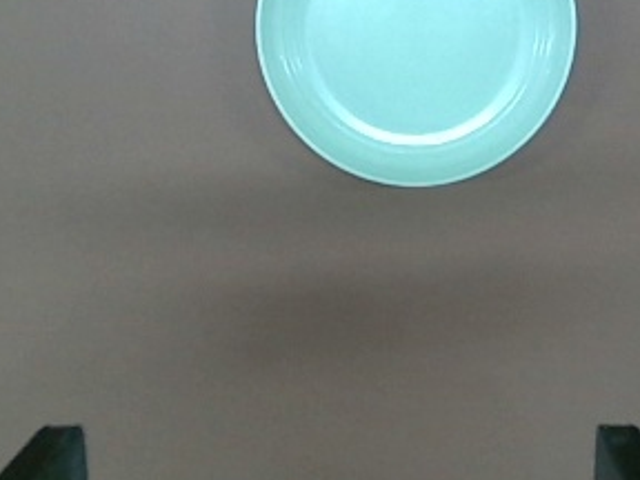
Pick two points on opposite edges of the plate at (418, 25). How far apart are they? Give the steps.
Real span ≈ 19.7 cm
Opposite edges: (256, 26), (574, 26)
Span in pixels = 574 - 256 = 318 px
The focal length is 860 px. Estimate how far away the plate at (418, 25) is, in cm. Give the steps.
Depth = focal length · real span / span in pixels = 860 · 19.7 / 318 = 53.3 cm
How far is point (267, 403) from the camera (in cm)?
58.8
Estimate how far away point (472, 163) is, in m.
0.548
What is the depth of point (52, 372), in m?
0.581
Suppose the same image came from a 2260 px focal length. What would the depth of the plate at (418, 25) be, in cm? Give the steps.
Depth = focal length · real span / span in pixels = 2260 · 19.7 / 318 = 140.0 cm
